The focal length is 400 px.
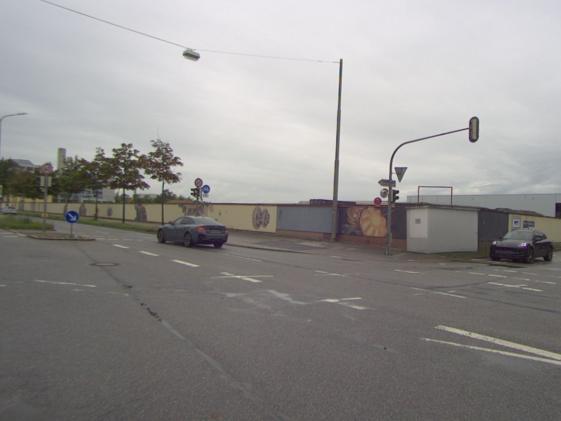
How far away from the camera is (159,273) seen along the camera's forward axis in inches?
383

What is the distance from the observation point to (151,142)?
3162 centimetres

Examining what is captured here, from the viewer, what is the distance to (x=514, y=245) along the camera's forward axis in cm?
1881

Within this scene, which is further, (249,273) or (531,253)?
(531,253)

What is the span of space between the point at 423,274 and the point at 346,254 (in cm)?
666

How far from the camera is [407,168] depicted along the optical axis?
18934 millimetres

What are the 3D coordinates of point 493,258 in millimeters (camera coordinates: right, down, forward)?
(11277, 2440, 20198)

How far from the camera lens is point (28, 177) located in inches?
2803

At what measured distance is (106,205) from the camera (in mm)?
60824

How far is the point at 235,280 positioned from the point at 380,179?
11.8m

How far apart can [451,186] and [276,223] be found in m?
13.5

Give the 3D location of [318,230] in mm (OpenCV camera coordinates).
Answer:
(2595, 1275, 26696)

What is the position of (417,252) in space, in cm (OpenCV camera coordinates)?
(734, 215, 2075)

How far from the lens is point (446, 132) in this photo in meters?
17.4

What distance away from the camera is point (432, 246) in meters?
20.5

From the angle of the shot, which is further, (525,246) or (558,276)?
(525,246)

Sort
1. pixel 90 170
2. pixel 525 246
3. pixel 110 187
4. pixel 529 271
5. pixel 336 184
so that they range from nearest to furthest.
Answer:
pixel 529 271 → pixel 525 246 → pixel 336 184 → pixel 110 187 → pixel 90 170

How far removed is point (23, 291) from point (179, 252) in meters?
8.44

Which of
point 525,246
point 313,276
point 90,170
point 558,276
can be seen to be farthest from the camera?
point 90,170

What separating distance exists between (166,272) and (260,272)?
2.42 m

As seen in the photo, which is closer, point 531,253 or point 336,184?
point 531,253

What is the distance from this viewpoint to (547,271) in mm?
14308

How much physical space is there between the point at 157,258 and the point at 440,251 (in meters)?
14.4
